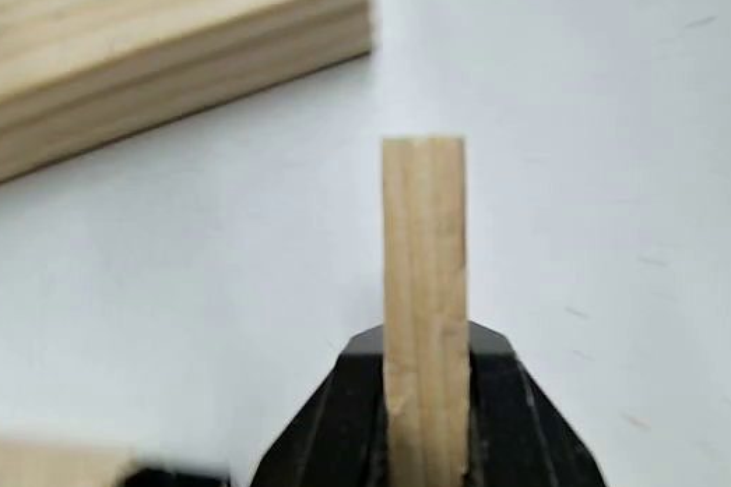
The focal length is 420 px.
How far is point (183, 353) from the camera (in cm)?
12.5
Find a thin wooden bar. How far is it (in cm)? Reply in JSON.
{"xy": [425, 233], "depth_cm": 6.3}
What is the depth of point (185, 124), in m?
0.127
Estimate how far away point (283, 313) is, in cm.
12.8
